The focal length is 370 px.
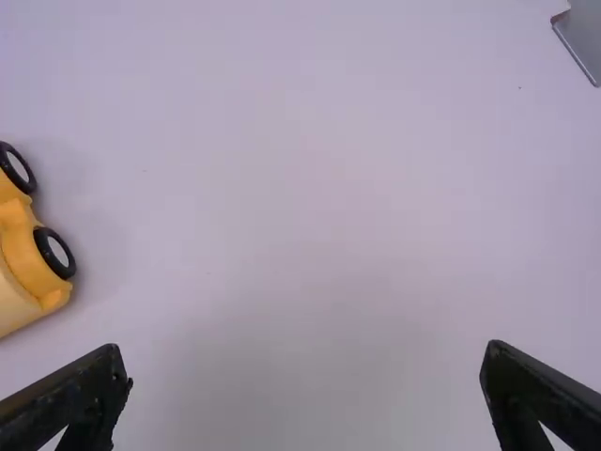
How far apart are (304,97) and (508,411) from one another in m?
0.196

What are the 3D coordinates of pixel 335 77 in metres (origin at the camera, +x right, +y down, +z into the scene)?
(0.022, -0.098, 0.236)

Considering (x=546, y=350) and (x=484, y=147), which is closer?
(x=546, y=350)

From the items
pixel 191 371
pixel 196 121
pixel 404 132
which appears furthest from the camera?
pixel 404 132

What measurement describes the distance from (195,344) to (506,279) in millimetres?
183

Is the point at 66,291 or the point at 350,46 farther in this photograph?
the point at 350,46

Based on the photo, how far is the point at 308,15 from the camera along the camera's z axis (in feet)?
0.801

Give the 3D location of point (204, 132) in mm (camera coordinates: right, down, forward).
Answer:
(-56, -56, 212)

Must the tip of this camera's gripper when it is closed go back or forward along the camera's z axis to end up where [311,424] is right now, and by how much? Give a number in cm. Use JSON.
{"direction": "forward", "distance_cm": 8.9}

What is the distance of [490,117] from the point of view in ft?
0.815

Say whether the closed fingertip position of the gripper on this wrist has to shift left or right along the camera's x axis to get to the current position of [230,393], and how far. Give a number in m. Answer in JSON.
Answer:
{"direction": "left", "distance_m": 0.036}

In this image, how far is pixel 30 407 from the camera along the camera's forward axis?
65mm

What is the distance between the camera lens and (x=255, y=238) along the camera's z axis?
20.2 cm

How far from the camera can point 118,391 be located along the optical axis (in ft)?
0.305

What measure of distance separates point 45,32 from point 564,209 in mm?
339

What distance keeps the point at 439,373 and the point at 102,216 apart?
7.84 inches

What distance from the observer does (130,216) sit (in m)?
0.194

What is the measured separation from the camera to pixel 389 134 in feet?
0.760

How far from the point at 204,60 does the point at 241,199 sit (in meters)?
0.092

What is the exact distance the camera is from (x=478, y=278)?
8.59 inches

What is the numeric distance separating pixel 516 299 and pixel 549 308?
23 millimetres

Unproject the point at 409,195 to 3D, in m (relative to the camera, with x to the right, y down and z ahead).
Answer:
(0.066, -0.021, 0.224)

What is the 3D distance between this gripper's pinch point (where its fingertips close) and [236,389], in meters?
0.104

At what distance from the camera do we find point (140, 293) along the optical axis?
0.186 meters

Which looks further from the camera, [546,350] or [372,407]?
[546,350]

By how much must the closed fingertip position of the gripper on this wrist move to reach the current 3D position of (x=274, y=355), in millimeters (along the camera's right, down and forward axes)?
(-15, 30, 94)

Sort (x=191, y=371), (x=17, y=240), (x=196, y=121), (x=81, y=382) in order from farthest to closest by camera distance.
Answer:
(x=196, y=121), (x=191, y=371), (x=17, y=240), (x=81, y=382)
